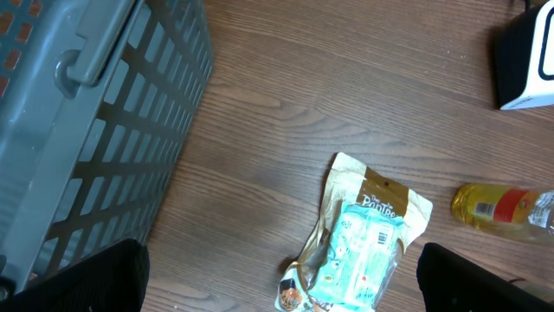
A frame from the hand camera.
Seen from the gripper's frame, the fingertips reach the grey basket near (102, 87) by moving 8.9cm left, 4.1cm up and 7.3cm forward.
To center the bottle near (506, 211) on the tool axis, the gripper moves 25.4cm right and 11.8cm down.
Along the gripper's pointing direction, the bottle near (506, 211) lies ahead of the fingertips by 18.1cm.
